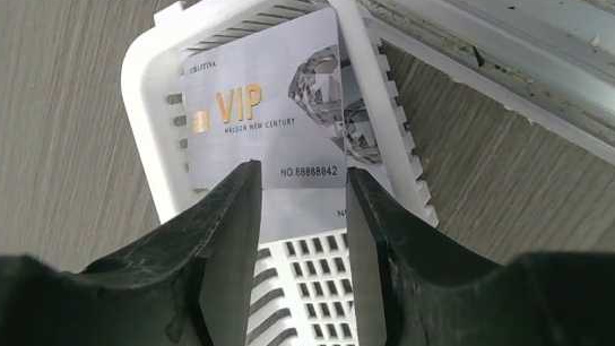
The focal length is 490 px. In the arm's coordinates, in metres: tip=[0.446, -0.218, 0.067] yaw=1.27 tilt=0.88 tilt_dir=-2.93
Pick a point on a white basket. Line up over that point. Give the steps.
White basket: pixel (300, 345)
Spot straight below the gripper: (315, 168)
Offset right in the picture ≈ -0.030 m
Offset up in the picture ≈ -0.094 m
Picture right, in the arm's axes = (cos(yaw), sin(yaw)) = (cos(1.27), sin(1.27)) = (0.296, 0.955)
Picture up, in the arm's axes = (-sin(yaw), cos(yaw)) = (-0.955, 0.296)
Move = offset right × picture right + offset up × picture up = -0.030 × (0.296, 0.955) + (-0.094) × (-0.955, 0.296) = (0.081, -0.056) m
New position = tip + move = (0.446, -0.218) + (0.081, -0.056) = (0.527, -0.274) m
Length of the move = √(0.081² + (-0.056)²) = 0.098 m
Lined up to begin with (within 0.02 m)? 0.098 ≥ 0.02, so no
